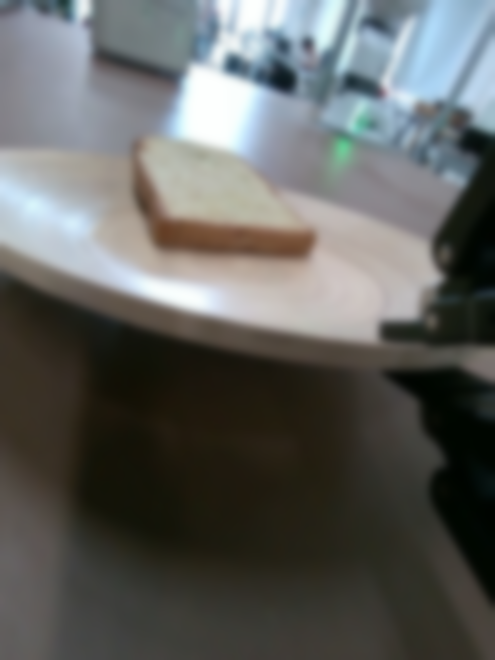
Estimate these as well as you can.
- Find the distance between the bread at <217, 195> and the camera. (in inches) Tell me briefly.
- Depth: 8.6 inches.
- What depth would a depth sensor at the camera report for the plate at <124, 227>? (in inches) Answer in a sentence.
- It's roughly 7.6 inches from the lens.
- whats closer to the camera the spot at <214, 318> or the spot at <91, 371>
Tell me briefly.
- The spot at <214, 318>, it seems.
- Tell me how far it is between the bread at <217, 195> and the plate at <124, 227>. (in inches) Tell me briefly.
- Roughly 2.2 inches in a straight line.
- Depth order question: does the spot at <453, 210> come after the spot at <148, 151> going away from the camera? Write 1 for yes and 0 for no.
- 0
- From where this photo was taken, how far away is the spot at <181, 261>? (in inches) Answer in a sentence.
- The camera is 7.0 inches from the spot at <181, 261>.
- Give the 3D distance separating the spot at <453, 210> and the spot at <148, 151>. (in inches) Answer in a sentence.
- I get 7.9 inches.
